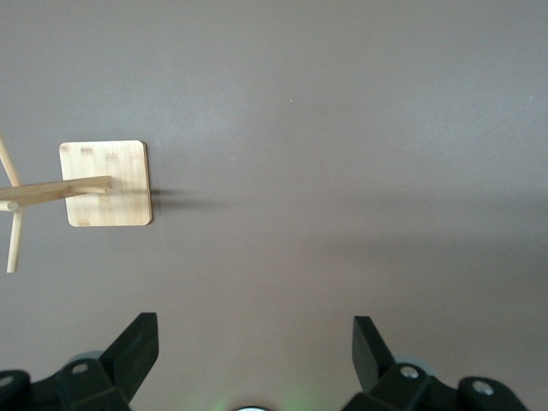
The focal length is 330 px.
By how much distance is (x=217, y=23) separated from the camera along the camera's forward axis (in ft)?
1.91

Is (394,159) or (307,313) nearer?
(394,159)

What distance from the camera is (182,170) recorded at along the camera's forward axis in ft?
2.05

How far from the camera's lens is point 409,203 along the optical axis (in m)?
0.63

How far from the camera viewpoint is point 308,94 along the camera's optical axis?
59.9 centimetres

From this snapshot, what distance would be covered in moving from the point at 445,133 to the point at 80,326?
32.16 inches

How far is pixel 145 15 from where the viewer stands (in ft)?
1.91

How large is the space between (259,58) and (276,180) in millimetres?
219

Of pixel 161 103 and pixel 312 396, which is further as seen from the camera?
pixel 312 396

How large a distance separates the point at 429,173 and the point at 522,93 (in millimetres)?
214

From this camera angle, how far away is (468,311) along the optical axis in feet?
2.17

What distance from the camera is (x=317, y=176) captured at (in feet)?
2.04

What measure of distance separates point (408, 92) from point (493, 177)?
22.8 centimetres

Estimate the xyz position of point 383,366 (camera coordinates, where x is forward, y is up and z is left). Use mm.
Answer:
(114, -54, -37)

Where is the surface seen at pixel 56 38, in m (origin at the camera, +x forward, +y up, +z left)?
(0.589, 0.306, 0.393)

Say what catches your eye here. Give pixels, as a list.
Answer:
- wooden rack (107, 183)

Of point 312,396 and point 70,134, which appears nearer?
point 70,134

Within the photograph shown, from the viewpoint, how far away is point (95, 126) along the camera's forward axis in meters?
0.61
